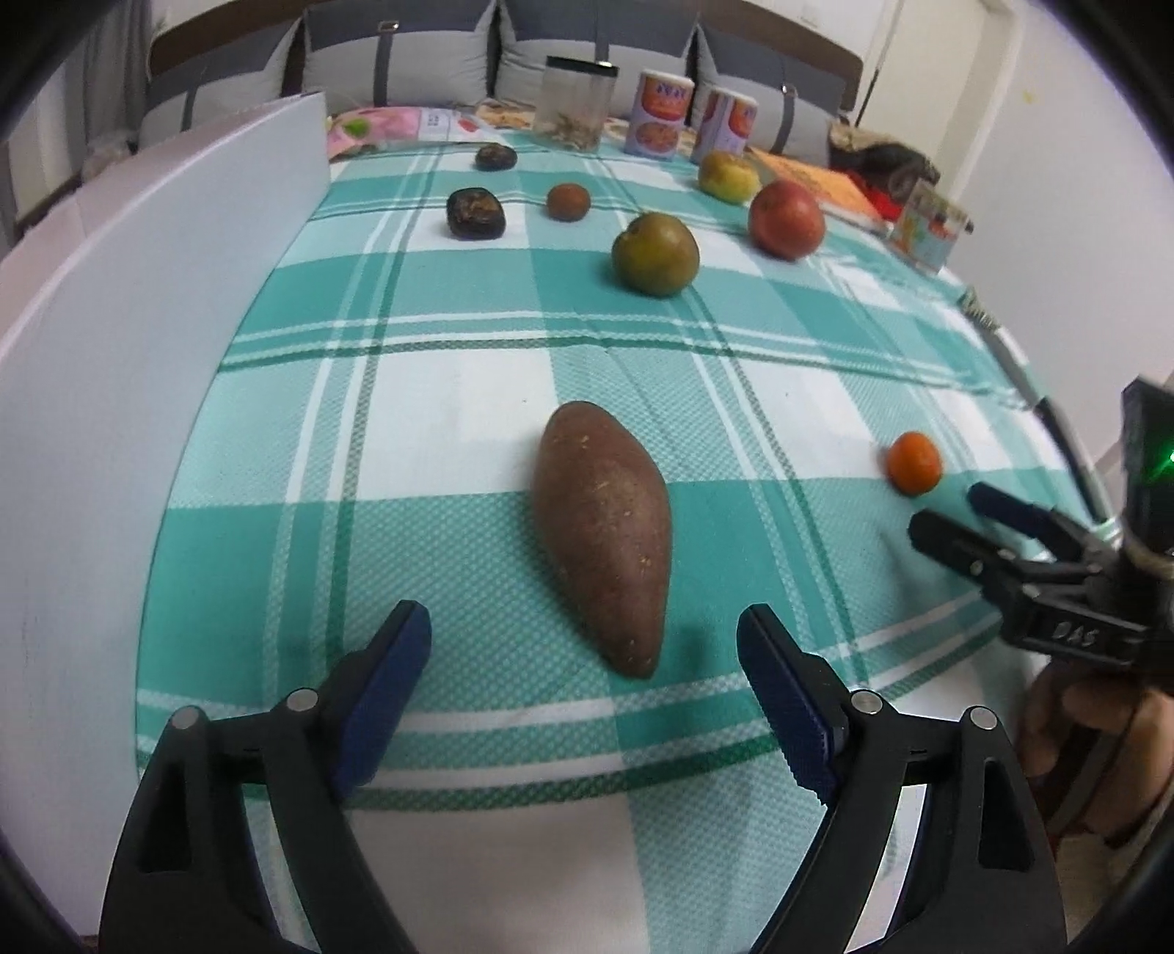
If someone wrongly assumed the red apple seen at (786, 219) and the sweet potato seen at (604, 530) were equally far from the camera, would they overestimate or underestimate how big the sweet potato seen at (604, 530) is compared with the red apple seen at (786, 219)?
overestimate
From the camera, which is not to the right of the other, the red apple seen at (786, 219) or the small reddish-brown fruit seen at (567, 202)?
the small reddish-brown fruit
